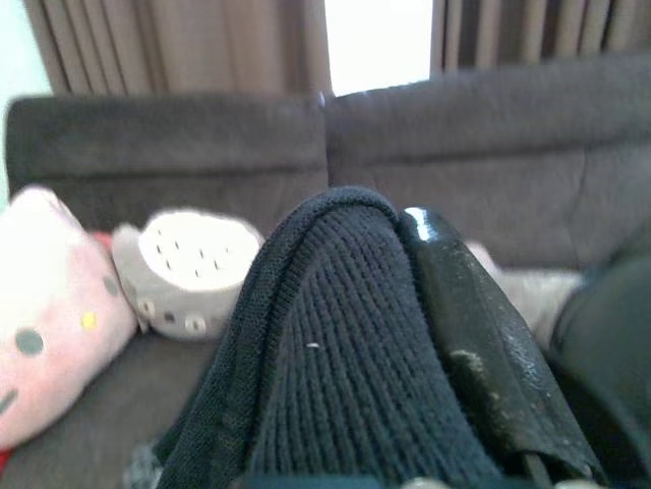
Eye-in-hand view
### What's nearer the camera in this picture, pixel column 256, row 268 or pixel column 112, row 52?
pixel column 256, row 268

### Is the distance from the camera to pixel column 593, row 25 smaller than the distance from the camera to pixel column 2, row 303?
no

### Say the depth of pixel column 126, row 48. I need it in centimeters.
about 113.7 centimetres

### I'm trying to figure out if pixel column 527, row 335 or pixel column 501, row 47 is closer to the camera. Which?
pixel column 527, row 335

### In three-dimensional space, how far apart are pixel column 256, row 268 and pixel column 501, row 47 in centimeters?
about 126.0 centimetres

